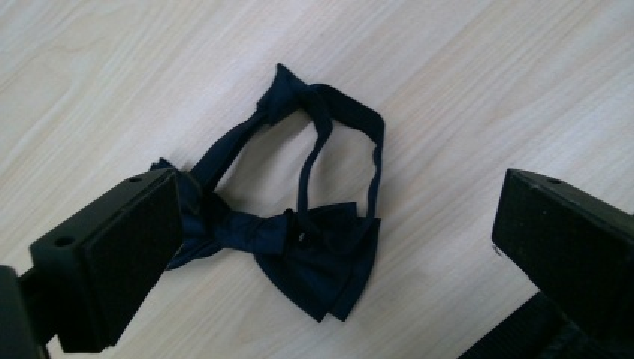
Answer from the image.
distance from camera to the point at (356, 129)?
The depth is 15.4 centimetres.
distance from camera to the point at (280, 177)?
The depth is 15.8 centimetres.
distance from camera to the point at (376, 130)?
The depth is 14.8 centimetres.
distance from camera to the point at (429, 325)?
The depth is 14.7 centimetres.
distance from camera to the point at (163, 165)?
The depth is 16.2 centimetres.
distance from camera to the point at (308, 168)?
The depth is 14.8 centimetres.
